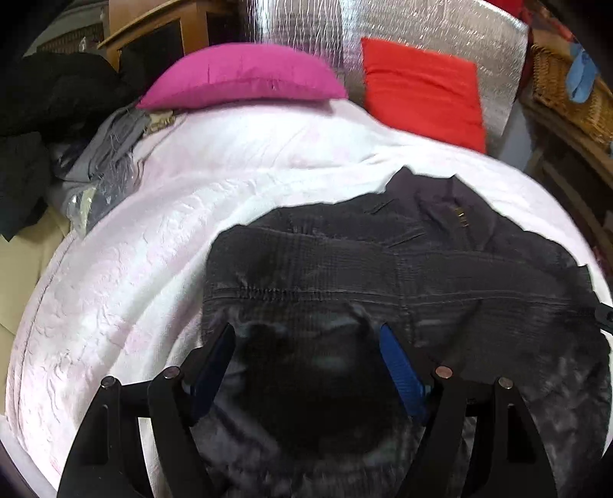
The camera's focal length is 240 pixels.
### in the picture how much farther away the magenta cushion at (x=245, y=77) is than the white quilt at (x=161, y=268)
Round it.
7cm

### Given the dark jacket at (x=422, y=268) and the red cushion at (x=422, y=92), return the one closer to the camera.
The dark jacket

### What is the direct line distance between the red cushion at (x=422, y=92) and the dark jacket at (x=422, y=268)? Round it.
62cm

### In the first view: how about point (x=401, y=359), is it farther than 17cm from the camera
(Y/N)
N

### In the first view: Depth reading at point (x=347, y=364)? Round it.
12cm

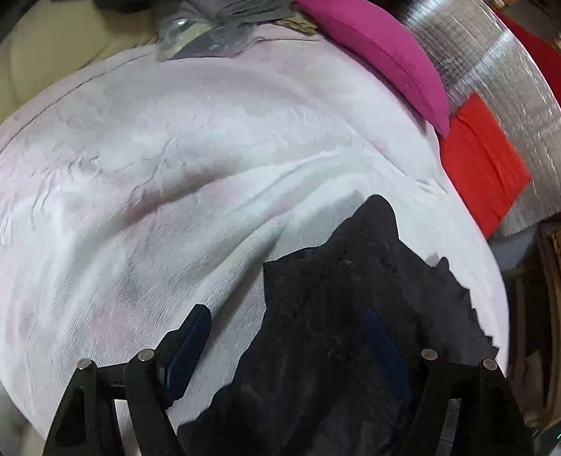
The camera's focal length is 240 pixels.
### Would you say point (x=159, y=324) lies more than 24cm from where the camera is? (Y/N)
N

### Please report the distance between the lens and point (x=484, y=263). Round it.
45cm

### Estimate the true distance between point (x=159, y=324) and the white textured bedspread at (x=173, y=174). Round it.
13cm

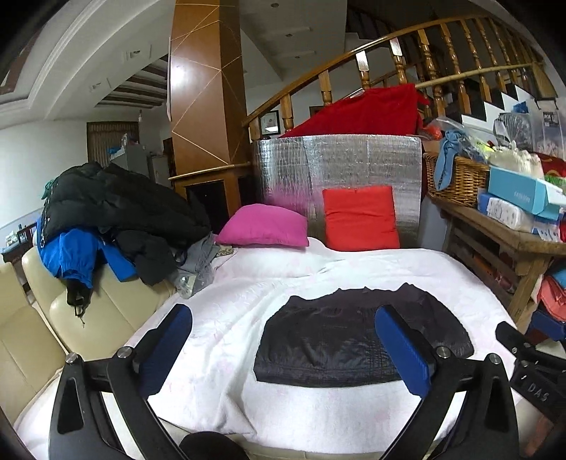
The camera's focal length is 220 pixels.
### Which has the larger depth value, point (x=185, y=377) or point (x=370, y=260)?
Point (x=370, y=260)

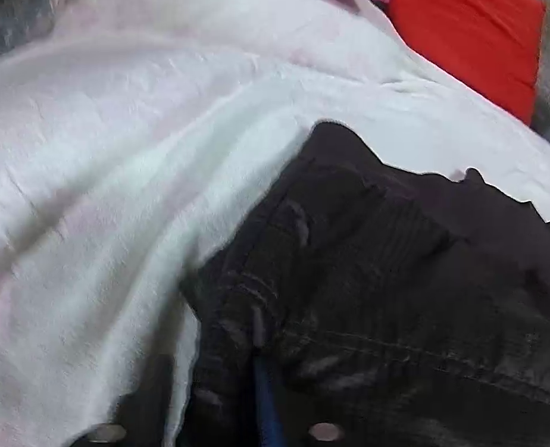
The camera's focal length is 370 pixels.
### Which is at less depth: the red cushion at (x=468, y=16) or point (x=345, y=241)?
Point (x=345, y=241)

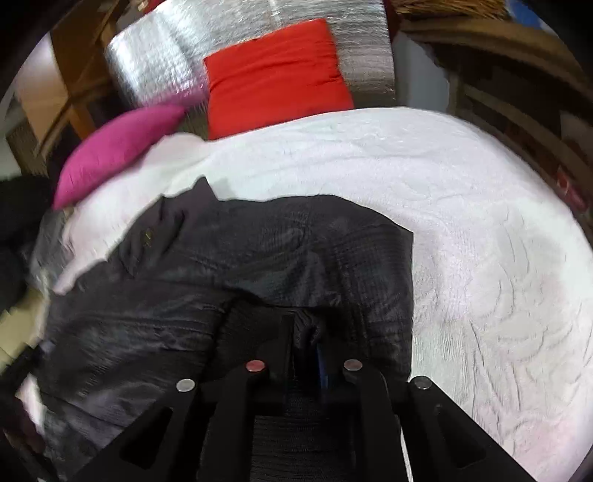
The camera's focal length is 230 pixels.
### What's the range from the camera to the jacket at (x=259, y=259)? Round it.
16cm

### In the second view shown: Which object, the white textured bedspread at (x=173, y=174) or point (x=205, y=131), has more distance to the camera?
Point (x=205, y=131)

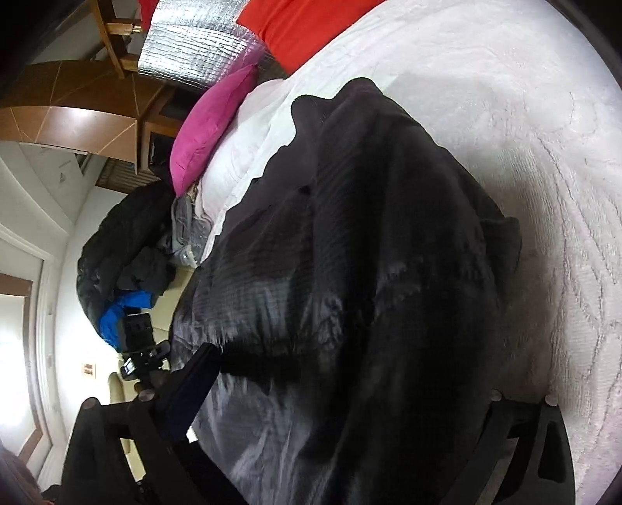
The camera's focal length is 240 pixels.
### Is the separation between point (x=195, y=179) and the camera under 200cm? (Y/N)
Y

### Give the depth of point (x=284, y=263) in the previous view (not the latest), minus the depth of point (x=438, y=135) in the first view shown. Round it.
-33cm

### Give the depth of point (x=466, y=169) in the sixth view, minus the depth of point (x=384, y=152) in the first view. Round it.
-28cm

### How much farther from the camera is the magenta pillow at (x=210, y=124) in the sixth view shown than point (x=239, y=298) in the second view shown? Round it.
27cm

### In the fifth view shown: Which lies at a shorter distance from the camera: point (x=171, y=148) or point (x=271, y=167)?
Point (x=271, y=167)

